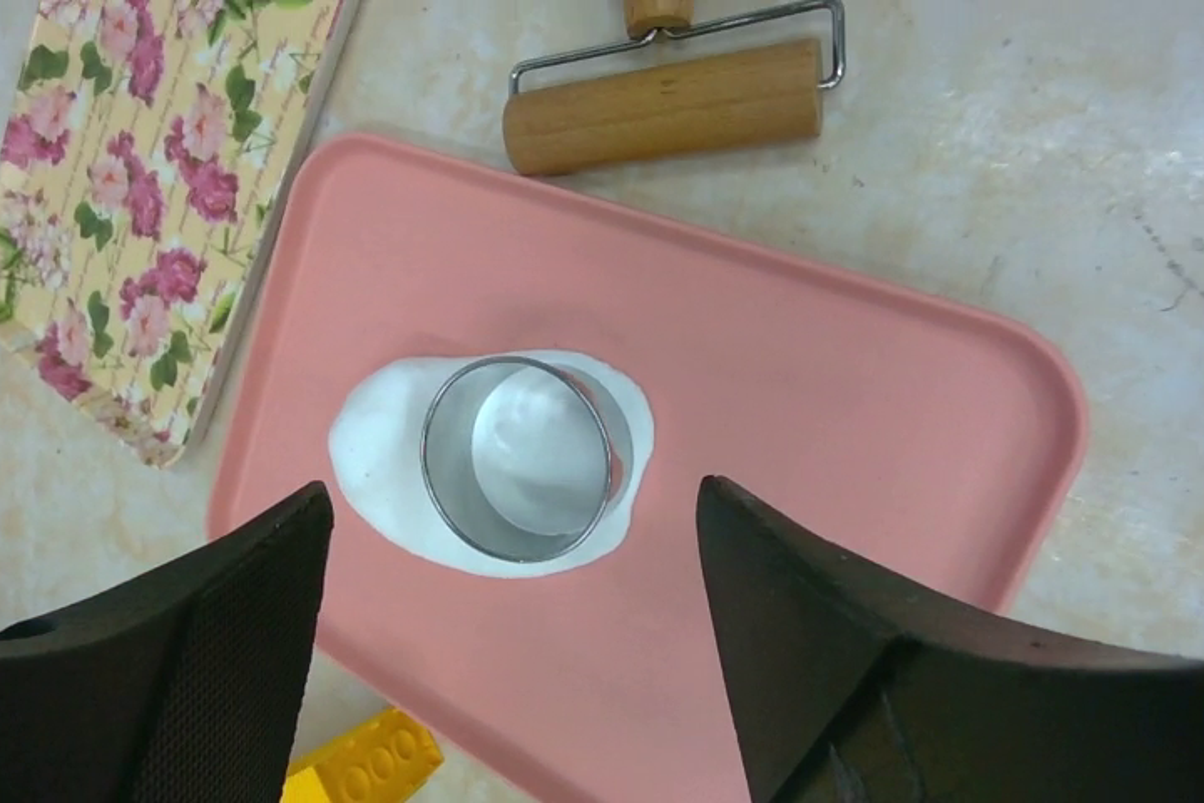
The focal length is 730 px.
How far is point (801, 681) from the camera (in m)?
0.10
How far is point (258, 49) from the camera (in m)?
0.34
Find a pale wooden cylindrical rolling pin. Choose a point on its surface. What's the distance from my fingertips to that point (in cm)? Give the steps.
Where the fingertips would meet: pixel (518, 495), depth ≈ 14.9 cm
Pale wooden cylindrical rolling pin: pixel (739, 99), depth ≈ 22.4 cm
Ahead = object depth - fingertip depth = 22.4 - 14.9 = 7.5 cm
Right of the fingertips ≈ 6.9 cm
Down from the fingertips ≈ -11.3 cm
Distance = sqrt(ahead^2 + right^2 + down^2) = sqrt(7.5^2 + 6.9^2 + (-11.3)^2) = 15.2 cm
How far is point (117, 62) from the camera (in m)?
0.39
